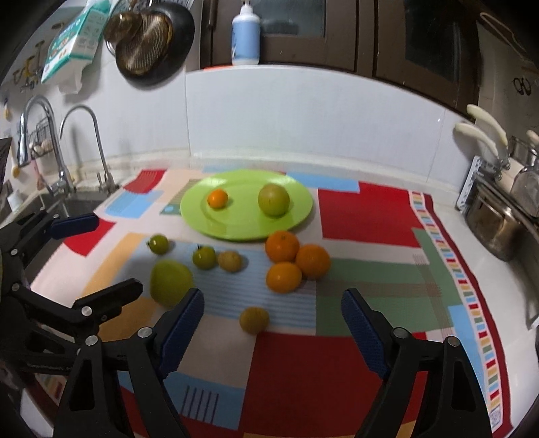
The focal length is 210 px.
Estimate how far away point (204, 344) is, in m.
0.164
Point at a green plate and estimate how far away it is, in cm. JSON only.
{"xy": [242, 221], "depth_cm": 30.7}
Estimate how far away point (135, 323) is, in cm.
16.8
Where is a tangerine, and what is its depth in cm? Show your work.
Position in the image: (281, 247)
Edge pixels: (264, 246), (299, 246)
Size in the image = 299 - 264 = 35 px
Physical size ~ 4.0 cm
Distance from the camera = focal length * physical size / size in the image = 210 * 4.0 / 35 = 24.0 cm
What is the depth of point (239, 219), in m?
0.312
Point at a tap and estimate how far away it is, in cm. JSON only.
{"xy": [109, 184], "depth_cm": 40.3}
